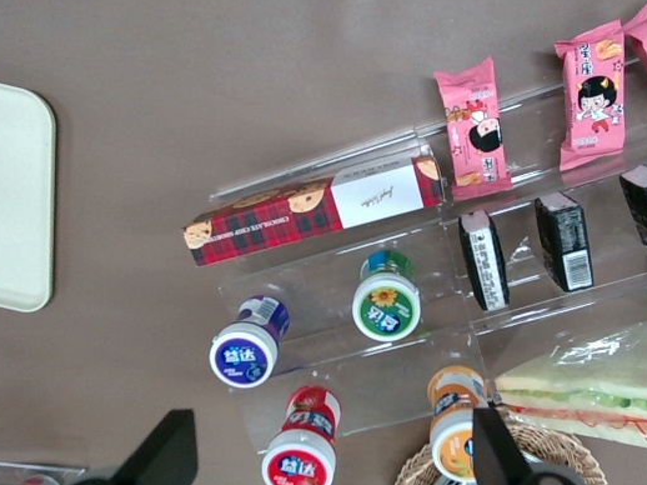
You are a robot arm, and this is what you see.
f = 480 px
**Say whether the arm needs to shift left or right to align with the sandwich at <615, 385>.**
right

**How far away along the pointing direction is the sandwich at <615, 385> from the gripper fingertips?**
approx. 17.0 centimeters

